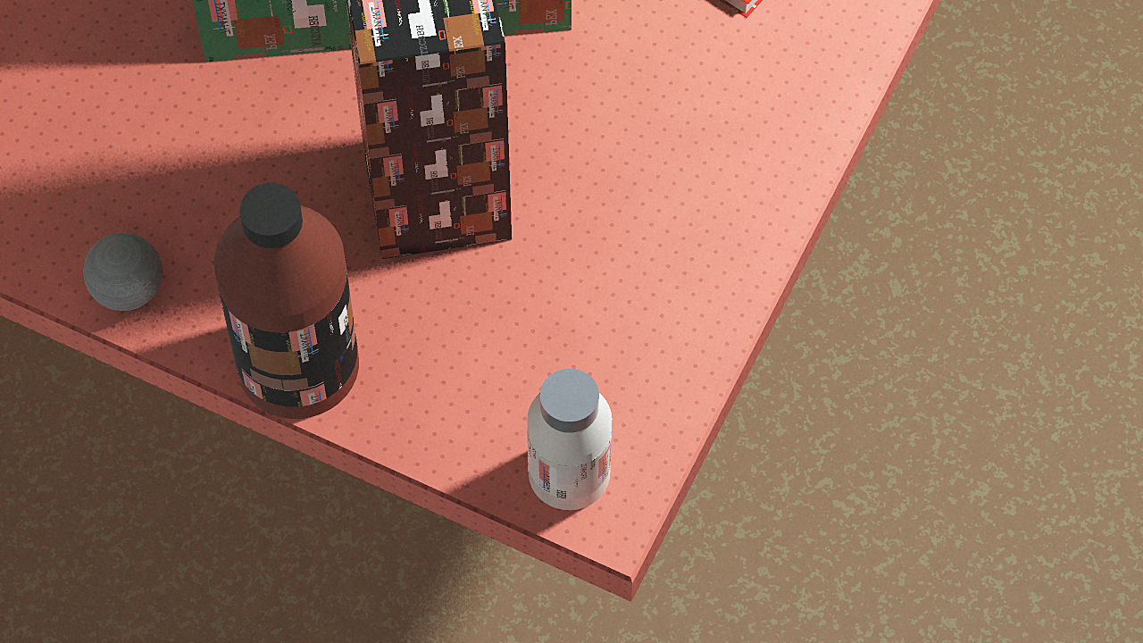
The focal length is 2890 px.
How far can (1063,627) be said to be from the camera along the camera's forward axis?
2.16m

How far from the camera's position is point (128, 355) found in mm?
1578

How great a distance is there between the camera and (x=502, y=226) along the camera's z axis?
159.2 centimetres

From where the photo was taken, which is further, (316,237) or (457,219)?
(457,219)

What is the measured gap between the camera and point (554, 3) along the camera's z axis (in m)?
1.65

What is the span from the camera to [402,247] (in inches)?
62.75

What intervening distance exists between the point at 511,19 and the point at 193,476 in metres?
0.69

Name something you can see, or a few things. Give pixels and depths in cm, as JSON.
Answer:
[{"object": "bottle", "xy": [287, 304], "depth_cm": 144.9}, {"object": "ball", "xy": [122, 271], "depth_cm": 155.3}]

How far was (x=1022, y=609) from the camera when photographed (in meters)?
2.17

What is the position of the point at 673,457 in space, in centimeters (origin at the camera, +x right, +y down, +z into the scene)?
(5.5, 7.3, 154.7)

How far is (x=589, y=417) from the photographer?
1456 millimetres

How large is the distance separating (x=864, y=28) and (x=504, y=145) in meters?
0.27

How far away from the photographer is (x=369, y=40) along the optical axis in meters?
1.43

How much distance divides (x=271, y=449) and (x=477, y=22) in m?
0.85

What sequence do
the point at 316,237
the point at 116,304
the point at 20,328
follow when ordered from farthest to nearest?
1. the point at 20,328
2. the point at 116,304
3. the point at 316,237

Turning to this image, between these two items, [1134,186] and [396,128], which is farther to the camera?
[1134,186]

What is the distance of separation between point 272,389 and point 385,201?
117mm

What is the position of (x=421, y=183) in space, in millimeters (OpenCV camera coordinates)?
(-80, -73, 1536)
